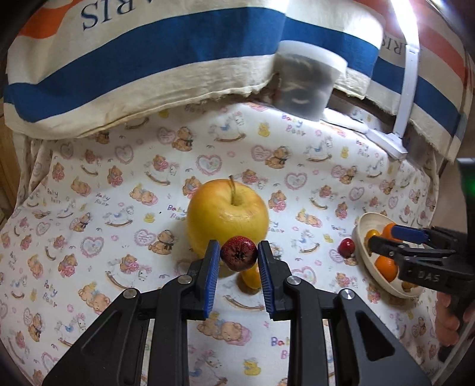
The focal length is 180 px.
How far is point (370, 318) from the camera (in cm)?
4.6
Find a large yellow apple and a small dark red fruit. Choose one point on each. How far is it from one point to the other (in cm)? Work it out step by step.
Large yellow apple: at (225, 209), depth ≈ 16.2 cm
Small dark red fruit: at (238, 252), depth ≈ 12.1 cm
Offset across the image ≈ 2.9 cm
Depth offset = 16.2 − 12.1 = 4.1 cm
Distance = √(offset across the image² + depth offset²) = √(2.9² + 4.1²) = 5.0 cm
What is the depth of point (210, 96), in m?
0.175
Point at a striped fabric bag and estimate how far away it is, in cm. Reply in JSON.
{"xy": [150, 71], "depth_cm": 14.0}
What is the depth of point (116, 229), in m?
0.197
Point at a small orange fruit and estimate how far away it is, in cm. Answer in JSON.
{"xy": [385, 264], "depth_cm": 17.6}
